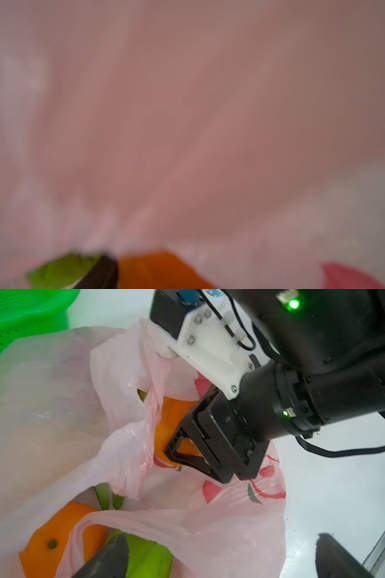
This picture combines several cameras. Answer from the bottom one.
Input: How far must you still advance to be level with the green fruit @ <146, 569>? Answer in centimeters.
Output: Approx. 6.5cm
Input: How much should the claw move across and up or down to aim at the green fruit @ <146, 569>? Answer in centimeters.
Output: Left 6.5cm / down 11.6cm
